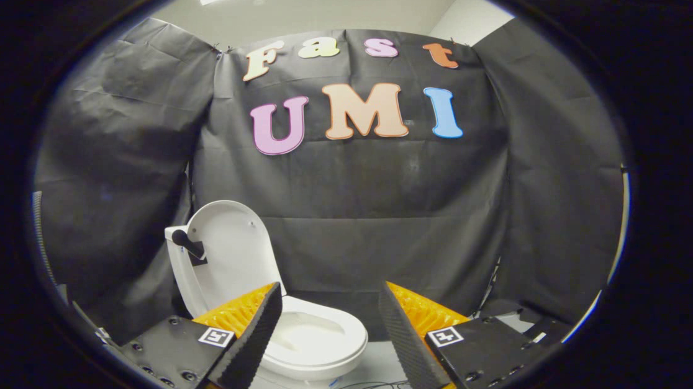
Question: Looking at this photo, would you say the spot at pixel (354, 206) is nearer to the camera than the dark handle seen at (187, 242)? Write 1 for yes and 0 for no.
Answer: 0

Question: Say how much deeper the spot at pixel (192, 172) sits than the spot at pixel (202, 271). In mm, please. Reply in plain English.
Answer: The spot at pixel (192, 172) sits deeper in the scene than the spot at pixel (202, 271), by 430 mm.

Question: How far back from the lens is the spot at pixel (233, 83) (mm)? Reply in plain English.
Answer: Looking through the camera, the spot at pixel (233, 83) is about 860 mm away.

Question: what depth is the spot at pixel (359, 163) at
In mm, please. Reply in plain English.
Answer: The spot at pixel (359, 163) has a depth from the camera of 802 mm.

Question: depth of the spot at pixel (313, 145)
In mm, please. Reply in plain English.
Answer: From the lens, the spot at pixel (313, 145) is about 821 mm away.

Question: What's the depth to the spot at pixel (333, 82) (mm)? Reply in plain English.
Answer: The distance from the camera to the spot at pixel (333, 82) is 795 mm.

